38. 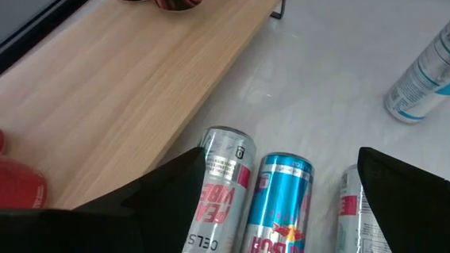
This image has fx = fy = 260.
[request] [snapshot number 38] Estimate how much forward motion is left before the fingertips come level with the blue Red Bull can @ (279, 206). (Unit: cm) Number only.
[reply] 7.5
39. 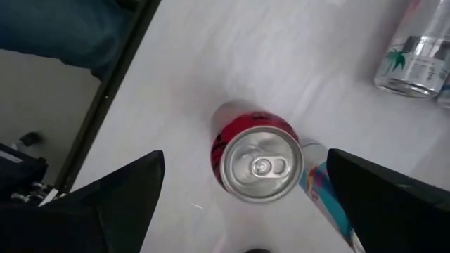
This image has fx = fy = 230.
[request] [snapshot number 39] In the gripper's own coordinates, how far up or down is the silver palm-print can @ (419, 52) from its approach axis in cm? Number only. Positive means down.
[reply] -4.7
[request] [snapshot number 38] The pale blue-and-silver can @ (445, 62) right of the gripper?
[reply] yes
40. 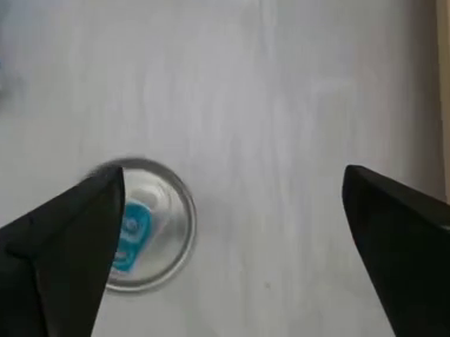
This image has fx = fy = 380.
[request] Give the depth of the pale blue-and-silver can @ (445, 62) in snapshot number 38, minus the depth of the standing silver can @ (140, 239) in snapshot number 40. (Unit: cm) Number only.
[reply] 8.9
